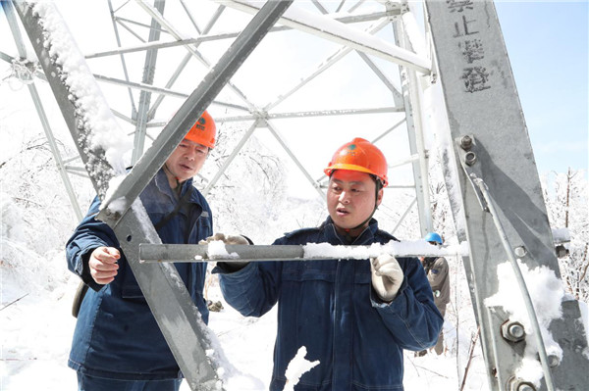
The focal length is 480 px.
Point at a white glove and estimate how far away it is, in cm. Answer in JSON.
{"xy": [386, 276], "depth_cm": 155.1}
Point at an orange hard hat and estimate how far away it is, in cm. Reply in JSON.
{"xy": [359, 160], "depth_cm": 197.0}
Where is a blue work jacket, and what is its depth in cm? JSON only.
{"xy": [123, 299], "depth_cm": 191.0}
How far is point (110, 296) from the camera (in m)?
1.900
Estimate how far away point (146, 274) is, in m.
1.272
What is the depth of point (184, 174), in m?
2.186
